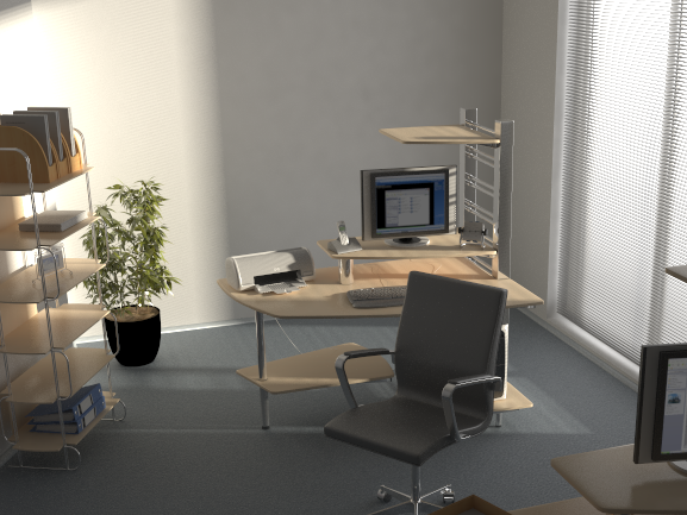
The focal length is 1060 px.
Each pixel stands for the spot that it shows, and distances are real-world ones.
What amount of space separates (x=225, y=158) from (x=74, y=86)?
3.29 ft

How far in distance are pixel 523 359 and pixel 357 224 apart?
1579 millimetres

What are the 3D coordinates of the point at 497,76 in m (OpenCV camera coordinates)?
(1.06, -1.24, 7.28)

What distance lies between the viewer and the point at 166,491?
4.95 meters

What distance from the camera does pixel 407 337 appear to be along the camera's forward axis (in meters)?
4.61

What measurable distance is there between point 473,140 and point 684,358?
8.36 feet

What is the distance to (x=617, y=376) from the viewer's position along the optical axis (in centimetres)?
607

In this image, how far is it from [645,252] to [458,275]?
1086 mm

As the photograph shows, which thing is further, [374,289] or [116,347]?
[116,347]

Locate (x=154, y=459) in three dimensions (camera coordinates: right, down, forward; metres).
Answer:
(-0.94, 1.01, 5.28)

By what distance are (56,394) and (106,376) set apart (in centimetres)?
127

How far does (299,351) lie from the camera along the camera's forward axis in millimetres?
6045

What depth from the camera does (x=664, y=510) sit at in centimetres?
289

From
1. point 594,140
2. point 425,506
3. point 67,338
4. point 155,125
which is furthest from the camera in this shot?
point 155,125

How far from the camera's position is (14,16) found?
5.44m

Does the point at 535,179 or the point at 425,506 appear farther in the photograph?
the point at 535,179

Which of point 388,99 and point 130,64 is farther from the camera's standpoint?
point 388,99

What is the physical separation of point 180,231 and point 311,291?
5.85 feet

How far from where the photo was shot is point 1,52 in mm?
5315

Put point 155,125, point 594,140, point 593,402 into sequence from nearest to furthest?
point 593,402 < point 594,140 < point 155,125

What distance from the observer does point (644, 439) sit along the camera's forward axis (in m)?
3.05

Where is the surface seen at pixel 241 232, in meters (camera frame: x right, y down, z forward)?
(-0.67, -0.16, 7.06)

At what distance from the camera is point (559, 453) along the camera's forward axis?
517 centimetres
